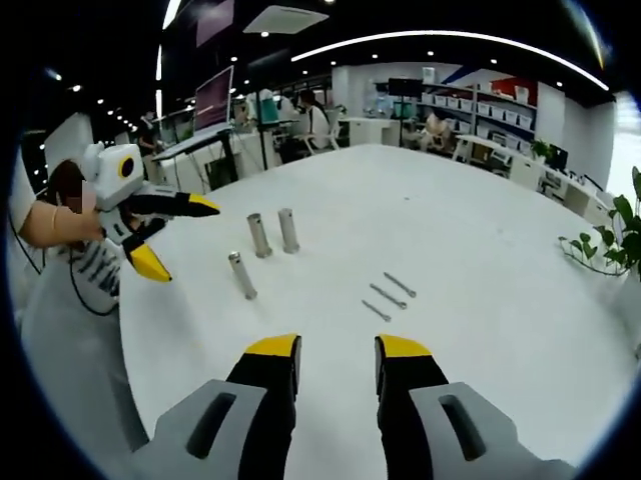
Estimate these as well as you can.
Query: How far back from the surface at <293, 190> is the surface at <286, 88> along the optical axis?
Result: 4107 millimeters
Query: So how far is the surface at <499, 217> from the surface at <357, 422>?
Result: 494 millimeters
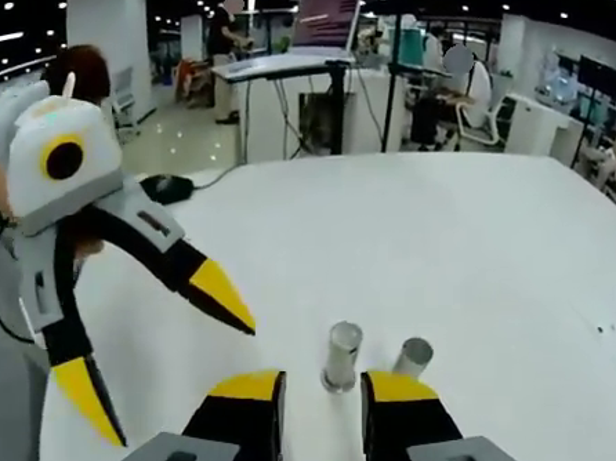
Query: How far back from the surface at <370, 311> is the surface at <395, 25> along the optical axis?
Result: 1145 millimeters
Query: So how far is the surface at <370, 311> from the surface at <348, 385>?
Result: 79 millimeters
